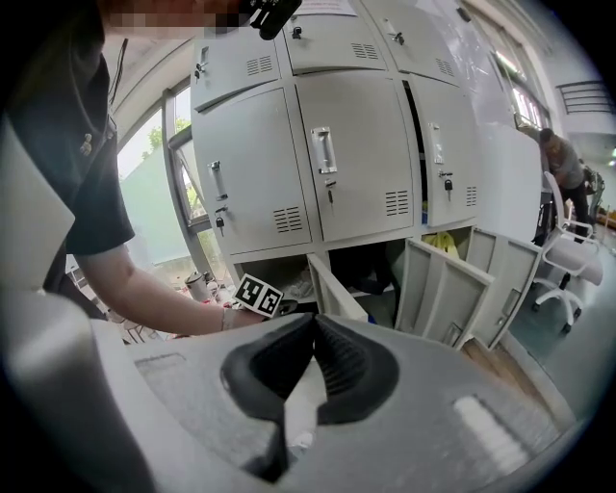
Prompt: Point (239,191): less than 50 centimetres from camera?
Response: Yes.

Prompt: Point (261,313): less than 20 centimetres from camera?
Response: No.

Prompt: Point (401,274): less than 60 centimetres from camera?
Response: Yes.

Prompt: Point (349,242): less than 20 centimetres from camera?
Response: No.

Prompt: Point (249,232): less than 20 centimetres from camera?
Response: No.

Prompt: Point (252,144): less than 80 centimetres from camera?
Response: Yes.

